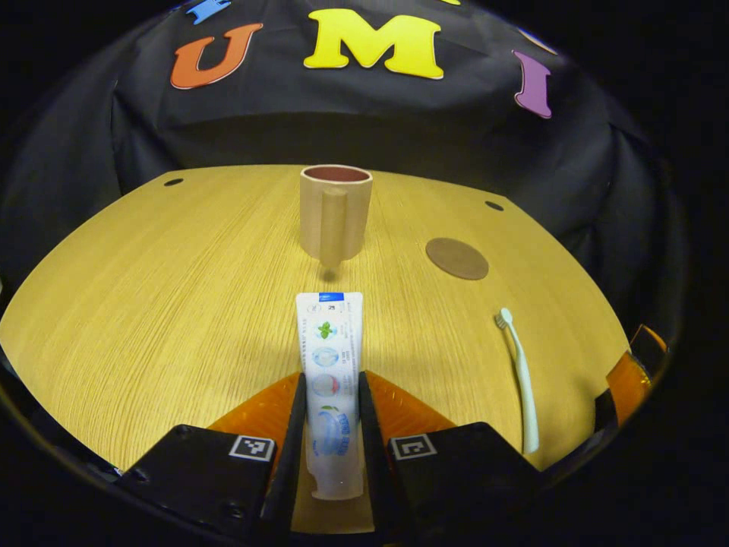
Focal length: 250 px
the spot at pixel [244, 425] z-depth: 7.0 cm
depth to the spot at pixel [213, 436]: 5.3 cm
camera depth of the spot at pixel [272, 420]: 7.8 cm
